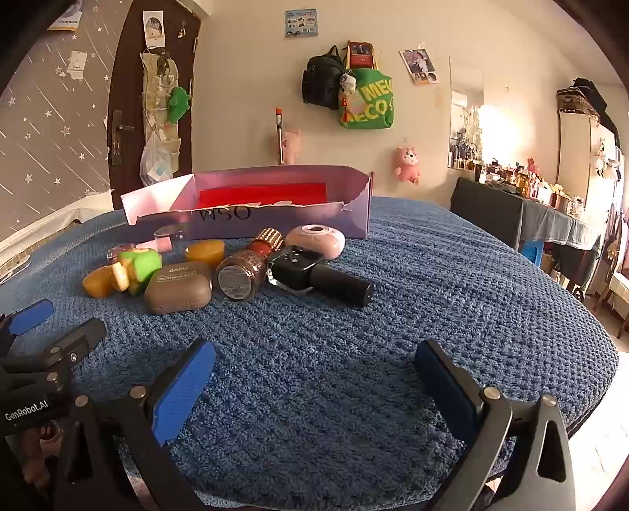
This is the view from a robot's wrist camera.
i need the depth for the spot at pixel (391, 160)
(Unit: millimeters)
About 1360 millimeters
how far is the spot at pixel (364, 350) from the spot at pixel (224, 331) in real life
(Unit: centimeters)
About 7.7 centimeters
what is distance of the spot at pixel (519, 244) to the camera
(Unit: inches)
About 35.4 inches
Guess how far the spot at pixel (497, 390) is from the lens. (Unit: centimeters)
About 5.9 centimeters
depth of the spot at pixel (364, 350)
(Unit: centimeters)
About 11.6 centimeters
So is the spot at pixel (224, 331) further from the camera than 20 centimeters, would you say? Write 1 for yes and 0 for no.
0
